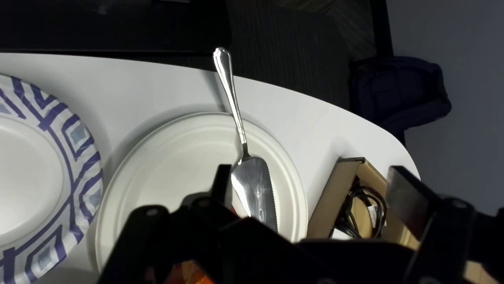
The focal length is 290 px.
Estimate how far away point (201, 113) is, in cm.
28.7
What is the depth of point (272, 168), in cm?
32.7
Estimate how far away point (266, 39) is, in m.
1.209
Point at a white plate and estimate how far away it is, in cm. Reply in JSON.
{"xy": [51, 185], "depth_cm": 22.8}
